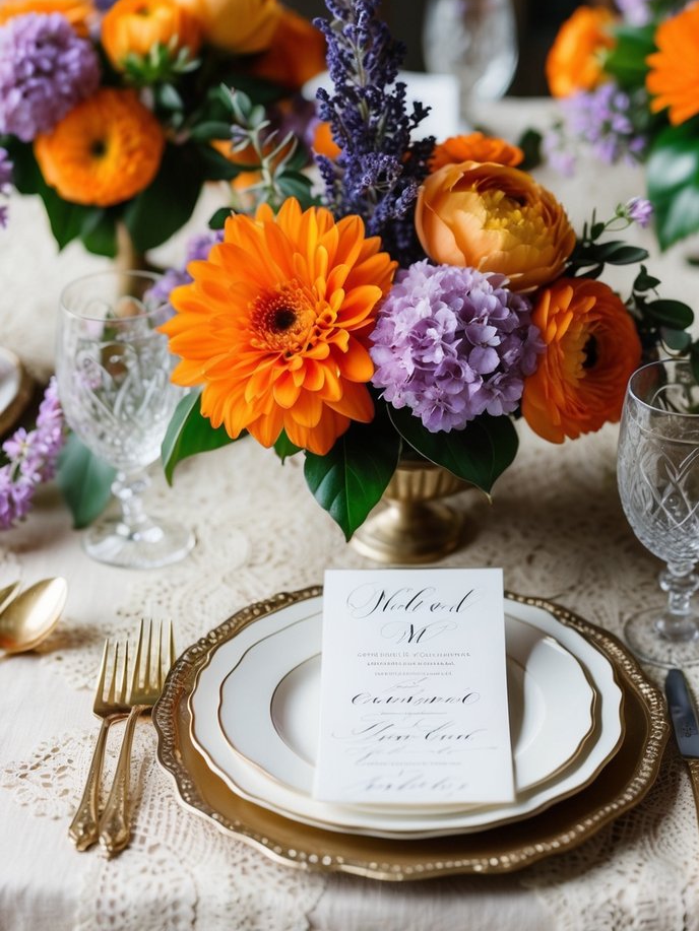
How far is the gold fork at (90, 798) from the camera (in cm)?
86.0
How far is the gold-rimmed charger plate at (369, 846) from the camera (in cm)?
76.1
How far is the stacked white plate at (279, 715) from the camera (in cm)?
82.3
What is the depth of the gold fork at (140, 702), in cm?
86.8
